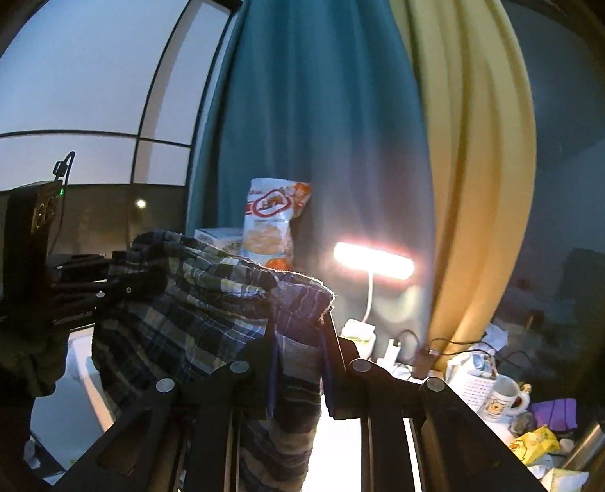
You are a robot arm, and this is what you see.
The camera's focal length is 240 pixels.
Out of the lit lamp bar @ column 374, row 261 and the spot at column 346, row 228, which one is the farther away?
the spot at column 346, row 228
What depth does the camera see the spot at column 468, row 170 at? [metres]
around 0.382 m
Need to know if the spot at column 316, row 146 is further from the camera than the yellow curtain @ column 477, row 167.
yes
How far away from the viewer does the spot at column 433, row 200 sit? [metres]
around 0.389 m
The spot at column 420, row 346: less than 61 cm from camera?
yes
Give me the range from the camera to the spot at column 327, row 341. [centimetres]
around 9.0 cm
